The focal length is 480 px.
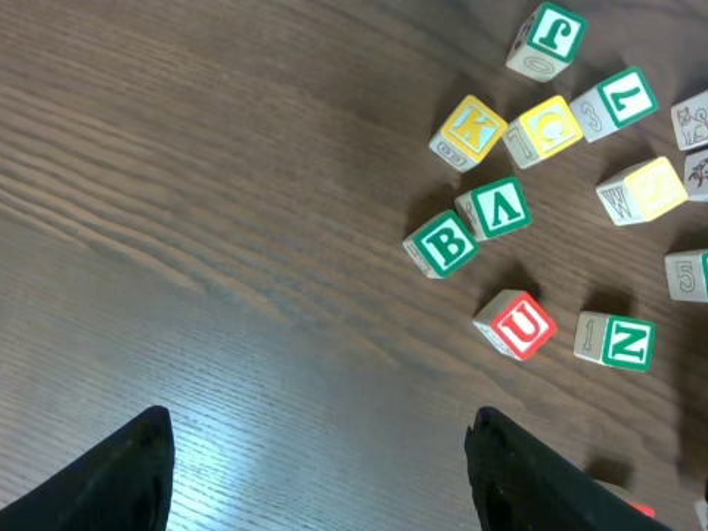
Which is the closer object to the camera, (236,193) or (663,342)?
(236,193)

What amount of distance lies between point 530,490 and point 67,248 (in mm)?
306

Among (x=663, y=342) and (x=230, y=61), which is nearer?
(x=230, y=61)

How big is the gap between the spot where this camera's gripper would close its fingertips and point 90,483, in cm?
4.3

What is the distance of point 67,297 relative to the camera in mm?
290

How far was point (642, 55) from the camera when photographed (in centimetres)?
33.0

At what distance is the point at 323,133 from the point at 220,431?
0.661 feet

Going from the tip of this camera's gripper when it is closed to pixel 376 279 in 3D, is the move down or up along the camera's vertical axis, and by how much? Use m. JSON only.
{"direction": "up", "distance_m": 0.025}

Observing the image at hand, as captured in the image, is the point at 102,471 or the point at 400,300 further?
the point at 400,300

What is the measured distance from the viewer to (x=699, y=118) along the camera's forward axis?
1.022 feet

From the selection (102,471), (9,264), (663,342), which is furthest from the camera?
(663,342)

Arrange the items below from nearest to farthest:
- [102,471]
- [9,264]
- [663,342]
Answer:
[102,471], [9,264], [663,342]

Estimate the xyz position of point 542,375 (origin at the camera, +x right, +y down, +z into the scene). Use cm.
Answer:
(12.1, 7.1, 31.9)

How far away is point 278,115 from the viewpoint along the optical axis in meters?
0.306

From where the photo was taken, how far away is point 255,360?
0.301 m

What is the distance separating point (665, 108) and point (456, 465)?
0.891 feet

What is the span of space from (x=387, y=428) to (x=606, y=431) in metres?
0.144

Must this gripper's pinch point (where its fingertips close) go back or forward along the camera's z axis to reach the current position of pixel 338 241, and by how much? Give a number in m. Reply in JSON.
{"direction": "forward", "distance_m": 0.213}

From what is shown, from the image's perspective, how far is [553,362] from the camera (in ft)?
1.050

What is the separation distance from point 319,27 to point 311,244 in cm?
14.1

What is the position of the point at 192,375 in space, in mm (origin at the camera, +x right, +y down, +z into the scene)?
(-103, 70, 297)

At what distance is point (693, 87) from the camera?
0.333m

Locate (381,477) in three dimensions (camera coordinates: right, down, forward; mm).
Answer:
(17, 135, 308)

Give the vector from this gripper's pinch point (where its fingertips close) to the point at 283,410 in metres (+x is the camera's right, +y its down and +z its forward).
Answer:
(-0.037, 0.059, 0.208)

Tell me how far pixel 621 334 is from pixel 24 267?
36.8 cm

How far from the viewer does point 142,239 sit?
29.6cm

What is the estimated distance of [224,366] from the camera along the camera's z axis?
11.79 inches
